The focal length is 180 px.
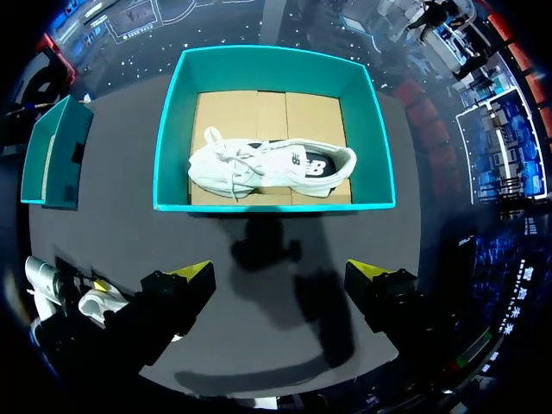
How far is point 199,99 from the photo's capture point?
0.352 metres

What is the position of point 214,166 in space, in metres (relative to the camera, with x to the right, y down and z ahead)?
(-0.103, -0.053, 0.281)

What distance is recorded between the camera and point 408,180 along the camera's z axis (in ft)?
1.441

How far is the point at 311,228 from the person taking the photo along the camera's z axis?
0.379 metres

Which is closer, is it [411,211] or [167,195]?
[167,195]

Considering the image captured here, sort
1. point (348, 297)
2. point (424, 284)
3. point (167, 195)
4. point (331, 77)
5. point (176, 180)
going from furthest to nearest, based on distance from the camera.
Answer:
point (424, 284), point (348, 297), point (331, 77), point (176, 180), point (167, 195)

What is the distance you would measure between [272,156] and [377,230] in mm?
322

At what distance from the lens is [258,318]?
0.344 m

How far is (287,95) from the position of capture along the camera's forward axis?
0.385m

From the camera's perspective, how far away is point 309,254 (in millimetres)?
374

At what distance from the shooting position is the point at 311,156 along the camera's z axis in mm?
329

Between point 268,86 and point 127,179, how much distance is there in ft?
1.305

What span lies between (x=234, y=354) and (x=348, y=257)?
373 mm

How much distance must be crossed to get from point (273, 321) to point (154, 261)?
29.8 centimetres

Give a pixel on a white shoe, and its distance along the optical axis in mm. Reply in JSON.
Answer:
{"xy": [267, 168], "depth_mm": 264}

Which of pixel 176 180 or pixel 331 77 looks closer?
pixel 176 180

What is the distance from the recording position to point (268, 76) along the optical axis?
0.328 m

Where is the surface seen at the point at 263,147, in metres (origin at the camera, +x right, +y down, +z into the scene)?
(-0.022, -0.080, 0.277)
